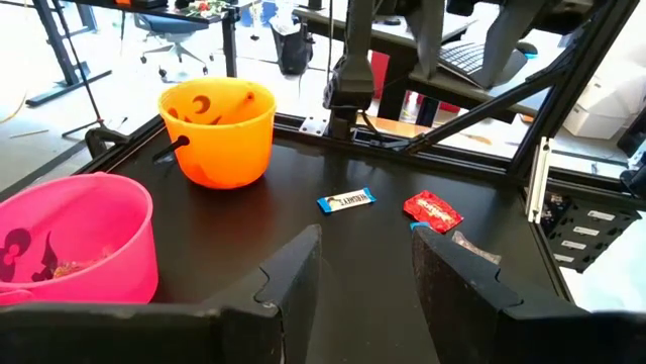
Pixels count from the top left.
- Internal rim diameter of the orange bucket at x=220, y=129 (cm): 17.0
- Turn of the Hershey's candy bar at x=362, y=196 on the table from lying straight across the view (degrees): 25
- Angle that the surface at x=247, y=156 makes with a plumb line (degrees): 7
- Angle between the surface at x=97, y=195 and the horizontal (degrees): 78
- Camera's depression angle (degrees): 39
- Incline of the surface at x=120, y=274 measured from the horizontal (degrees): 80
